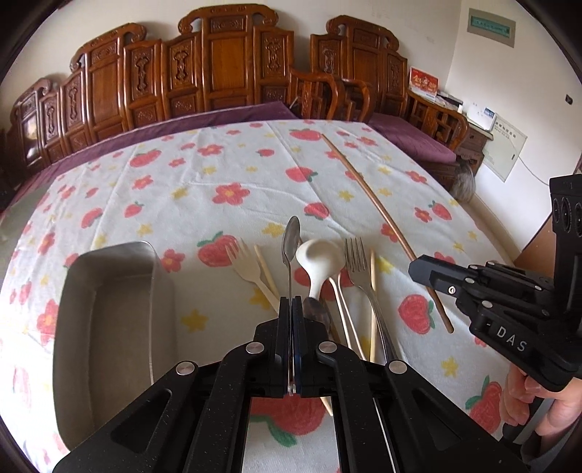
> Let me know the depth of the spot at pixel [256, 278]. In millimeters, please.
The spot at pixel [256, 278] sits 232 mm from the camera.
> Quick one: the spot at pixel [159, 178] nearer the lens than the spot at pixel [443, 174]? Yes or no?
Yes.
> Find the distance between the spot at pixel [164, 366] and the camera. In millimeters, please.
The spot at pixel [164, 366] is at a depth of 134 mm.
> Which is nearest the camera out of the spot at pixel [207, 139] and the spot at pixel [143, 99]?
Of the spot at pixel [143, 99] and the spot at pixel [207, 139], the one nearer the lens is the spot at pixel [207, 139].
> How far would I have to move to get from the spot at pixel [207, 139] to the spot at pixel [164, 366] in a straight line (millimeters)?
Straight-line distance, the spot at pixel [207, 139] to the spot at pixel [164, 366]: 477 mm.
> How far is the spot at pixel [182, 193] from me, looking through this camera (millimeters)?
Measured from the camera, the spot at pixel [182, 193] is 315 mm away.
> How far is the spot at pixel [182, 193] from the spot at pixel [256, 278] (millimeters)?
The distance of the spot at pixel [182, 193] from the spot at pixel [256, 278] is about 197 mm.
